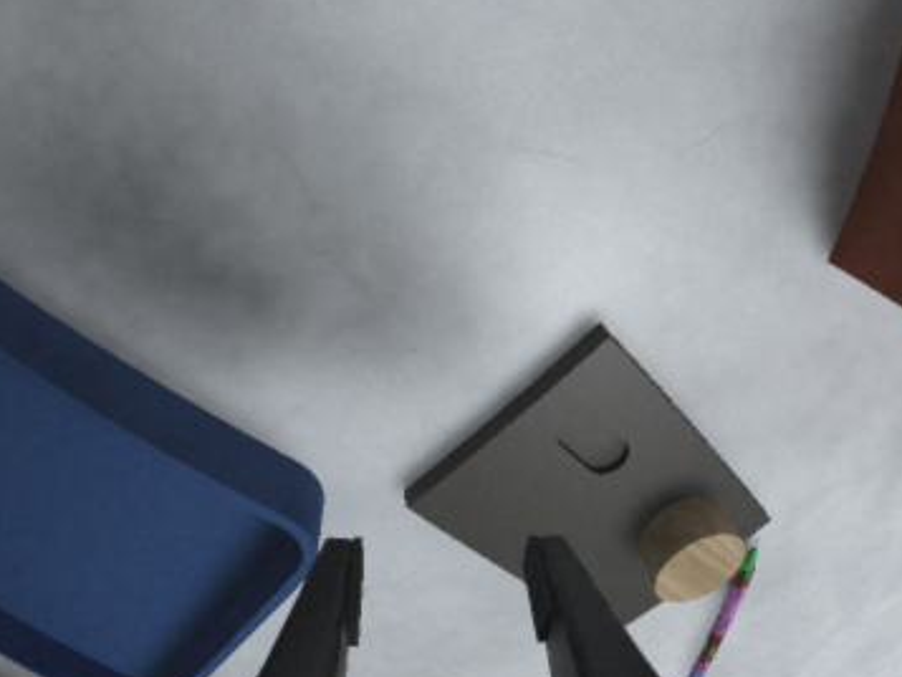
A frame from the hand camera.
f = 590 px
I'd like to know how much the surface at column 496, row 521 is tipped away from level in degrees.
0°
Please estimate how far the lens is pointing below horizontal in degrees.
63°
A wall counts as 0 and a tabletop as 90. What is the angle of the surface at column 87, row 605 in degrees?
90°
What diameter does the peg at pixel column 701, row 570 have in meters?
0.034 m
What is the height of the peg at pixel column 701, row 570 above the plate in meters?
0.019 m
